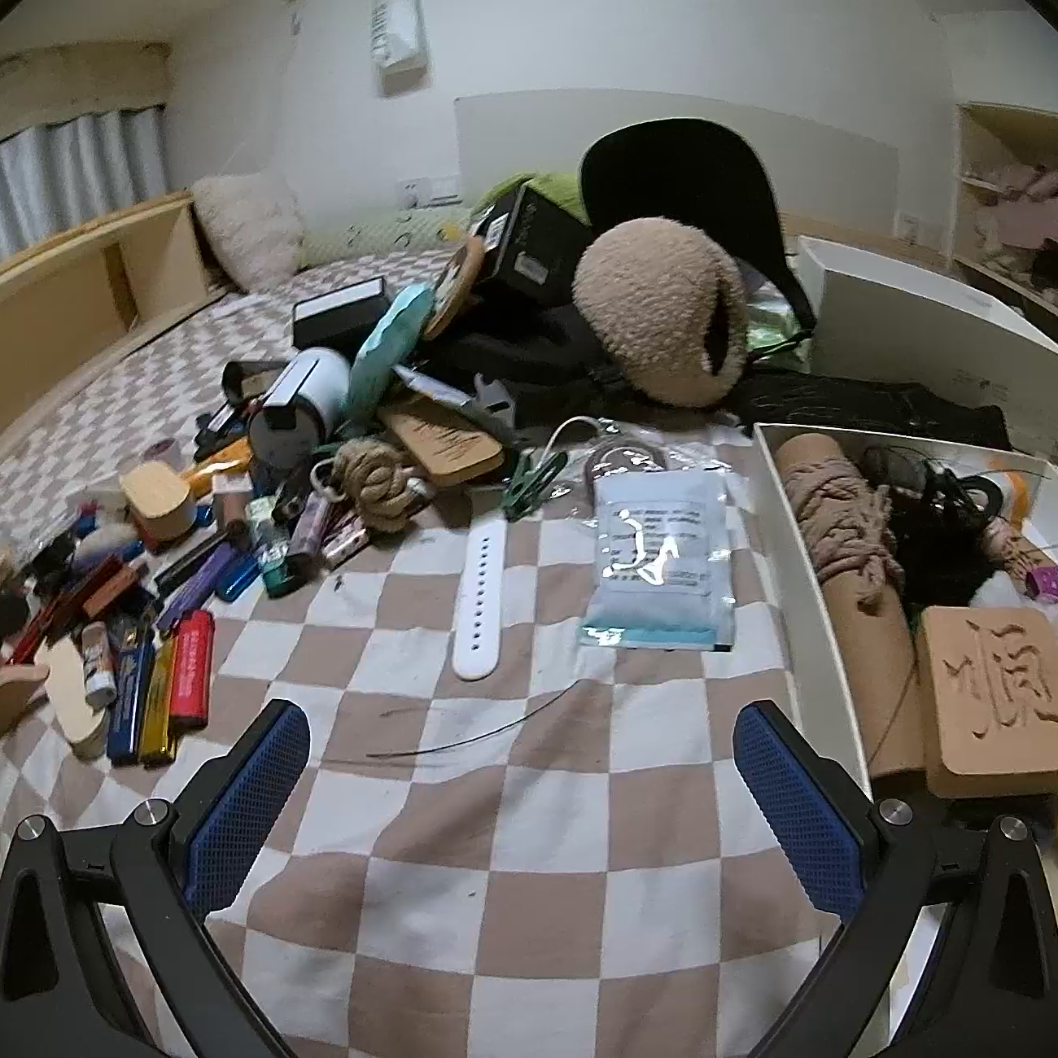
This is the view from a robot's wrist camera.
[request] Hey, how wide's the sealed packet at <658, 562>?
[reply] Around 6.5 centimetres.
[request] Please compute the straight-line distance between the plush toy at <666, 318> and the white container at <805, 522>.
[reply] Around 18.0 centimetres.
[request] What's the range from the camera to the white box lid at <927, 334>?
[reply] Around 30.3 centimetres.
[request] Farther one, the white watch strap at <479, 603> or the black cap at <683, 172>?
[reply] The black cap.
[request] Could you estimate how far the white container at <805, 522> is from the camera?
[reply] Around 20.6 centimetres.
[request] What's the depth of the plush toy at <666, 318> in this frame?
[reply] Around 30.4 centimetres.
